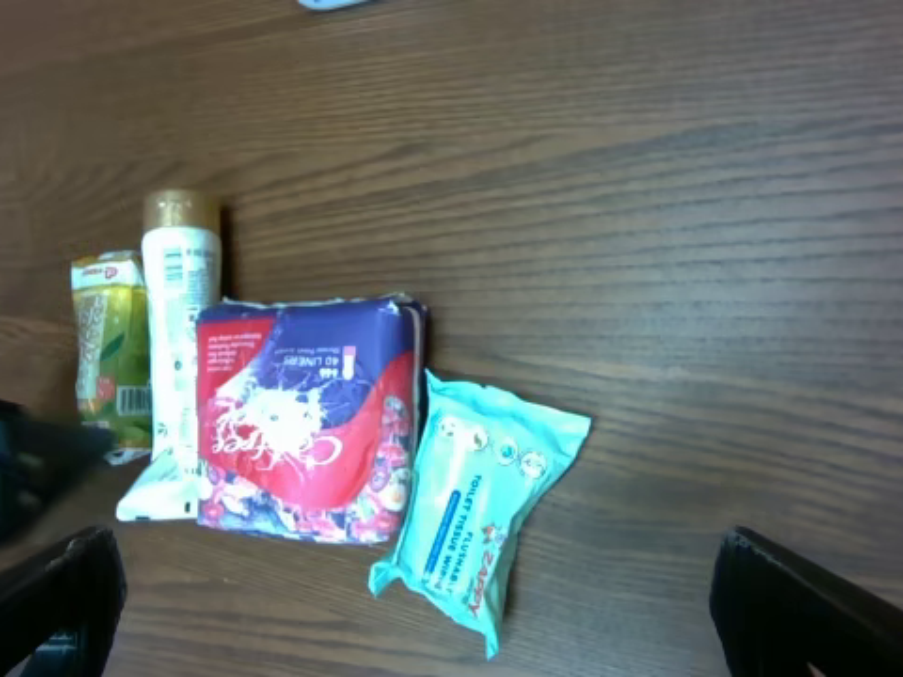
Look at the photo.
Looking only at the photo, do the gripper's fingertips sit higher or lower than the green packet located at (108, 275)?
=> lower
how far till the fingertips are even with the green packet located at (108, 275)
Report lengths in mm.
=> 305
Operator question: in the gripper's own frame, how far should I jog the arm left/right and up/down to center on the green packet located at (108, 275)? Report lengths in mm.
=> left: 202; down: 58
